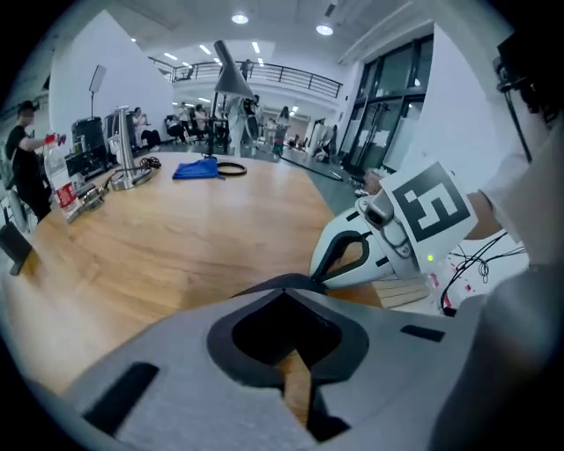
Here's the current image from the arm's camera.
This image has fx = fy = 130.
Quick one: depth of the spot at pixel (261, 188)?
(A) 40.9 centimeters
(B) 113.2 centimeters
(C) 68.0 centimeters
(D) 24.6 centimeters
A
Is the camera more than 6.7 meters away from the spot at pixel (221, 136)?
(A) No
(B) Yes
A
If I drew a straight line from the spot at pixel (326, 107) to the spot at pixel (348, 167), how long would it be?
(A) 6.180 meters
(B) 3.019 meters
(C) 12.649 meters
B
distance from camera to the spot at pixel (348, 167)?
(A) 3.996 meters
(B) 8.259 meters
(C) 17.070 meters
A
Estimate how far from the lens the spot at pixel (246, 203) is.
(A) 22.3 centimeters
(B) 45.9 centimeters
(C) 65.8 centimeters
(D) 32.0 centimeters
D
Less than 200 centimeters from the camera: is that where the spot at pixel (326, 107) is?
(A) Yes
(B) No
B
